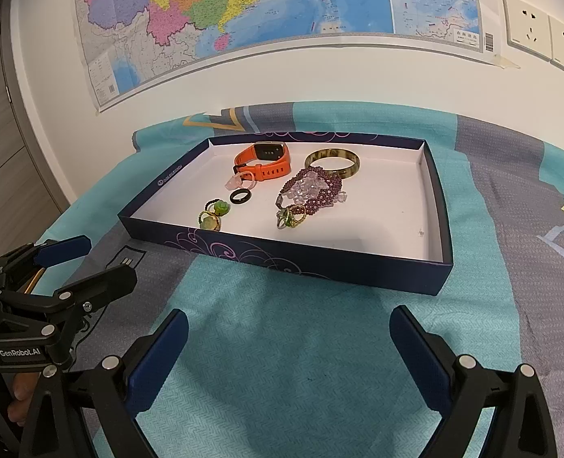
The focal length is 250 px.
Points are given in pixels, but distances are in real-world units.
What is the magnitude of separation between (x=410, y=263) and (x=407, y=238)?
58 millimetres

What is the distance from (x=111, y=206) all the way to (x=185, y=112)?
0.264m

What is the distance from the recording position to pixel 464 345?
10.4 centimetres

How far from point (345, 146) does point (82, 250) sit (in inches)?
11.83

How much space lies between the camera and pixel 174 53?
0.369 m

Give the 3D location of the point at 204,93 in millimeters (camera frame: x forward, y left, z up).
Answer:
(416, 152, 266)

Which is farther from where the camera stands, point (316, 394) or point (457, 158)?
point (457, 158)

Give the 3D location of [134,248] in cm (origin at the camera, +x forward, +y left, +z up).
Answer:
(22.7, 15.5, -1.8)

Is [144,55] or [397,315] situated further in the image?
[144,55]

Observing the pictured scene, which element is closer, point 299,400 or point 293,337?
point 299,400

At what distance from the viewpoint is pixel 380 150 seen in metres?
0.263

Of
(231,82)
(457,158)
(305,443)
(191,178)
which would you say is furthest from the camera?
(231,82)

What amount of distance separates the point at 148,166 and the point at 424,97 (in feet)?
1.572

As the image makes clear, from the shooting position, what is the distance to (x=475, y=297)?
0.125m

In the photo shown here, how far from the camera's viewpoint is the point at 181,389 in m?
0.118

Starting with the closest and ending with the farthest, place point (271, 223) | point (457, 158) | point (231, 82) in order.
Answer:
point (271, 223), point (457, 158), point (231, 82)

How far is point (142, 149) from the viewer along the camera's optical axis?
0.526m

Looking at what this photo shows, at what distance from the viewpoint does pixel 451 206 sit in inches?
7.56

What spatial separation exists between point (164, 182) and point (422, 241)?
284 millimetres

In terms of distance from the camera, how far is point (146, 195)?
0.257 m

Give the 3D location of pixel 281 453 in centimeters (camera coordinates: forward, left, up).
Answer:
(8.5, 0.1, -11.0)

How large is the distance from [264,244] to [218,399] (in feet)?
0.330

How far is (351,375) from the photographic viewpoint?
0.112m
